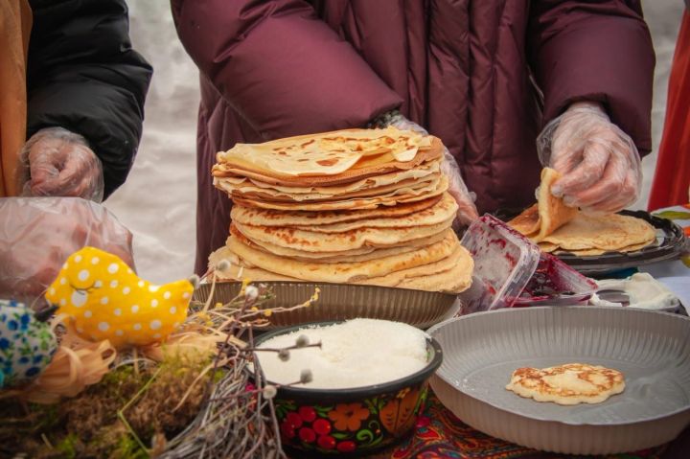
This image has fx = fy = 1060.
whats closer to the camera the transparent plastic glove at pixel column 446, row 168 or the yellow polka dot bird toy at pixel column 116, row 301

the yellow polka dot bird toy

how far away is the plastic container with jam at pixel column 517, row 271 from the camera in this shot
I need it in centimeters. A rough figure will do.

~104 cm

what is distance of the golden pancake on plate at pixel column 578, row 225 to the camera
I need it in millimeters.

~1364 mm

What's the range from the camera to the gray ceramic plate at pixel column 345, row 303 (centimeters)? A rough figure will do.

~94 cm

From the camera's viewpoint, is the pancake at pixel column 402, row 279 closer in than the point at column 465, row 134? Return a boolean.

true

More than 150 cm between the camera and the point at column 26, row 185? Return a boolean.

false

